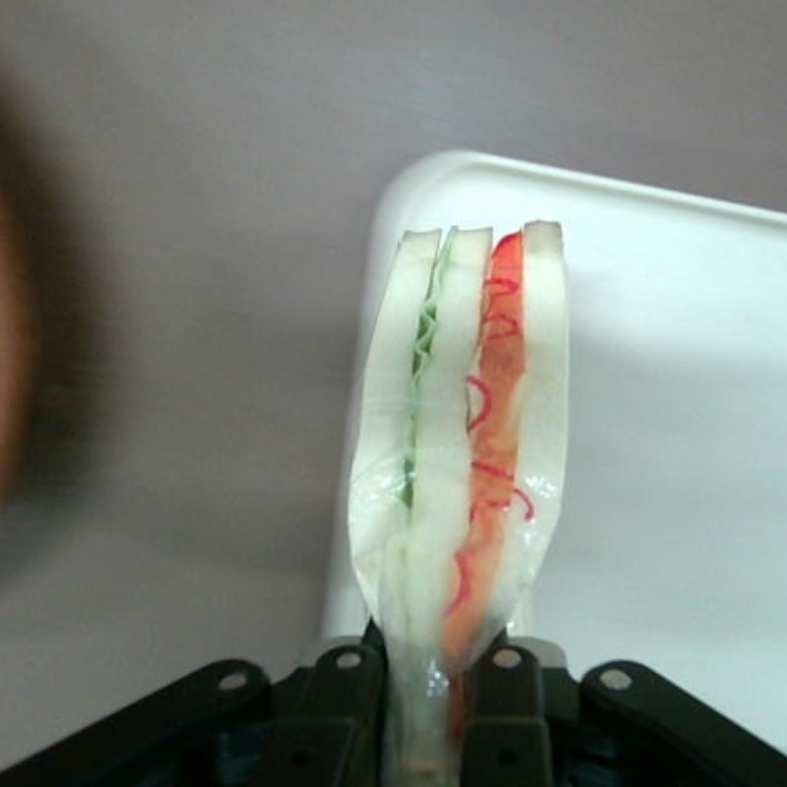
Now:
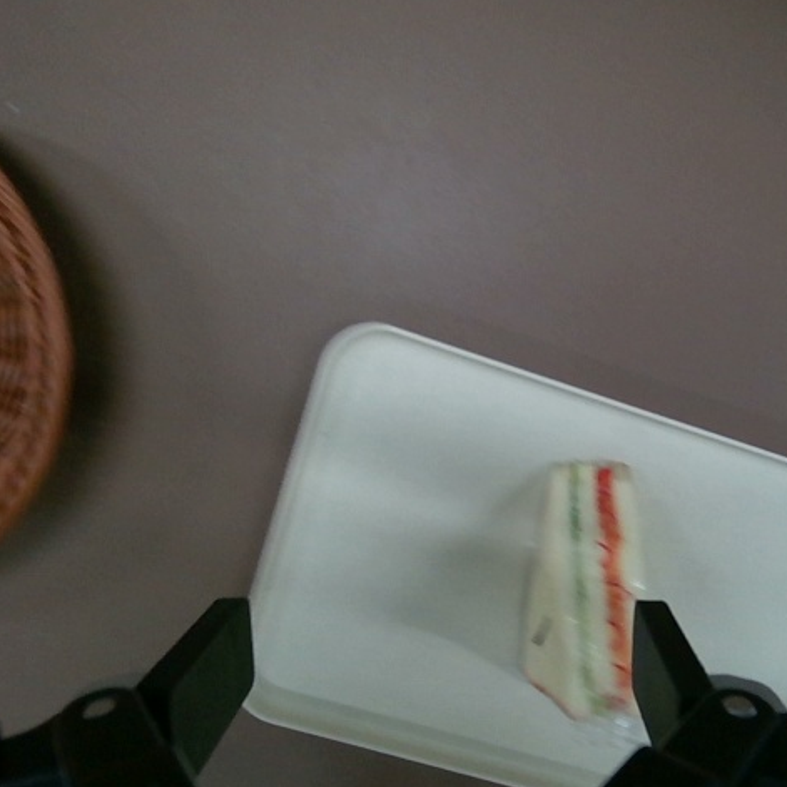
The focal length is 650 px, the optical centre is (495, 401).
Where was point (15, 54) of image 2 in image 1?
out of view
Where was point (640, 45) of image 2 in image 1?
out of view
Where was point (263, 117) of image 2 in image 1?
out of view
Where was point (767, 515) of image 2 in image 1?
out of view
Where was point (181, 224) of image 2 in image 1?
[154, 50]
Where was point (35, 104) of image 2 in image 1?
out of view
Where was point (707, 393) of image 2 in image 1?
out of view
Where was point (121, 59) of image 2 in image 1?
out of view
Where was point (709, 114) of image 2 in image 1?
out of view
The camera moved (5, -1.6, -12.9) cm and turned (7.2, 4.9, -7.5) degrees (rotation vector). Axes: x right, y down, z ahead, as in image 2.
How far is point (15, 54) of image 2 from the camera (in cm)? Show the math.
Match in image 1: out of view, so can't triangulate
Estimated depth ≈ 36.0 cm
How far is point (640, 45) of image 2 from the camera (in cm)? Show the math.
Match in image 1: out of view, so can't triangulate
Estimated depth ≈ 37.9 cm
